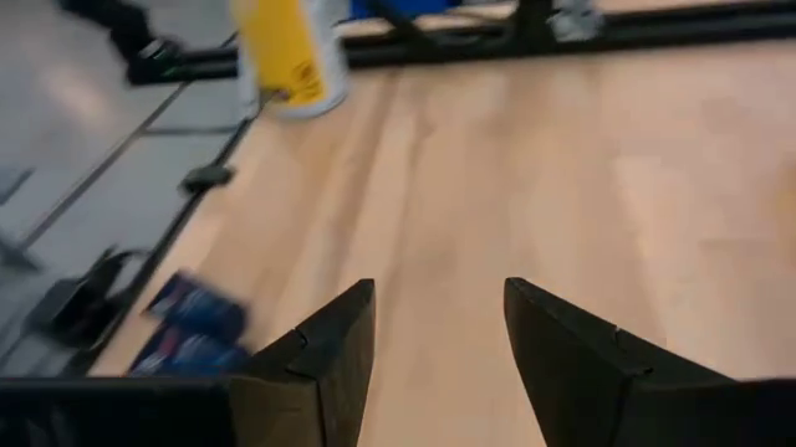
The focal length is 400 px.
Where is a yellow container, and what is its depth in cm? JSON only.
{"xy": [289, 39], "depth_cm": 43.8}
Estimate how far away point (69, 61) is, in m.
3.15
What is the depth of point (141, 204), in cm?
182.1
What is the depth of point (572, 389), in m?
0.07
